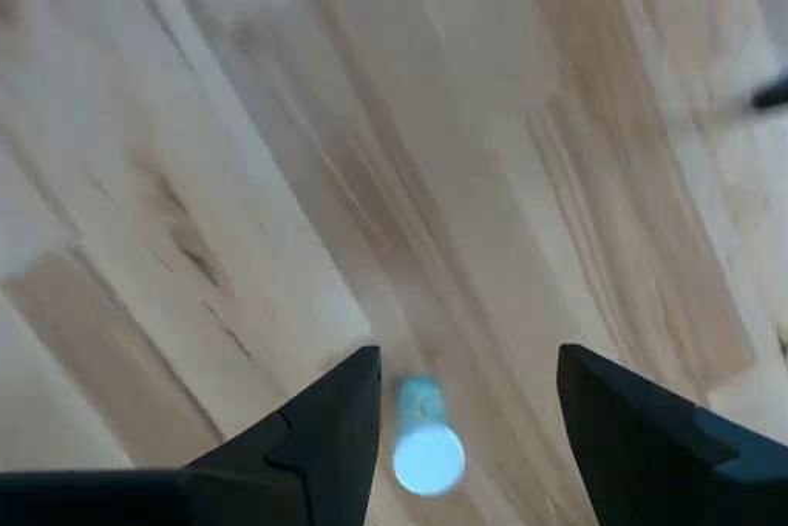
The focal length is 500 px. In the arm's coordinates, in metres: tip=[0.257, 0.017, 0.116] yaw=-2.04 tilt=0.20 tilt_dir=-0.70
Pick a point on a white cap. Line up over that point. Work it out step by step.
White cap: at (427, 441)
Where the gripper would land: (440, 274)
Offset right in the image: about -0.009 m
Offset up in the image: about -0.051 m
Image right, in the arm's axes = (cos(yaw), sin(yaw)) = (cos(-2.04), sin(-2.04)) = (-0.452, -0.892)
Image up, in the arm's axes = (-sin(yaw), cos(yaw)) = (0.892, -0.452)
Move = offset right * image right + offset up * image up = -0.009 * (-0.452, -0.892) + (-0.051) * (0.892, -0.452) = (-0.041, 0.031) m
Target = tip + move = (0.257, 0.017) + (-0.041, 0.031) = (0.216, 0.048) m
Distance to move = sqrt((-0.041)^2 + 0.031^2) = 0.051 m
Lined up before the move (within 0.02 m)? 0.051 >= 0.02, so no
